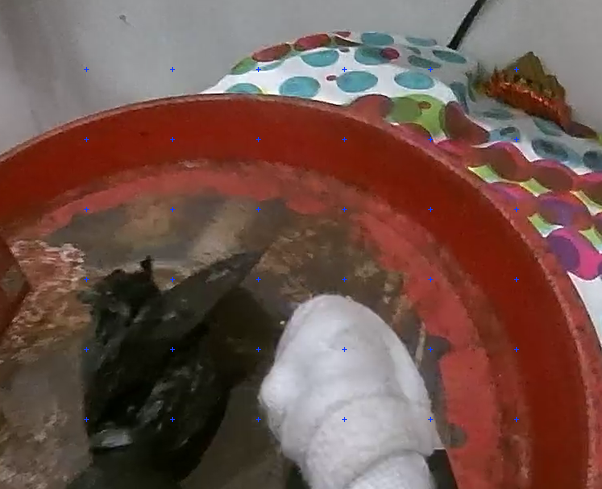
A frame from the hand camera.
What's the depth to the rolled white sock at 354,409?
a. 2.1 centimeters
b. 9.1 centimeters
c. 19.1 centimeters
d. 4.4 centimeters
b
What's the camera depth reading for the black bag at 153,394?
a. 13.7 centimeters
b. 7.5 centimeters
a
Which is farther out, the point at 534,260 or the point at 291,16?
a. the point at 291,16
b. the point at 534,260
a
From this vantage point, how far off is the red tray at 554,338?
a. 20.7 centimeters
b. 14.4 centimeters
b
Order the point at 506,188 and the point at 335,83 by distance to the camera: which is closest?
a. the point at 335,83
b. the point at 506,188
b
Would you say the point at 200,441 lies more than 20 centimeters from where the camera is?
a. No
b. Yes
a
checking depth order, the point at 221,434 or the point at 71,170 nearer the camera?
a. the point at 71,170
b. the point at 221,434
b
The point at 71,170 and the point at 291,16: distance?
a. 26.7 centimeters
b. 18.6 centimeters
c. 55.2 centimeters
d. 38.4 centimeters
a
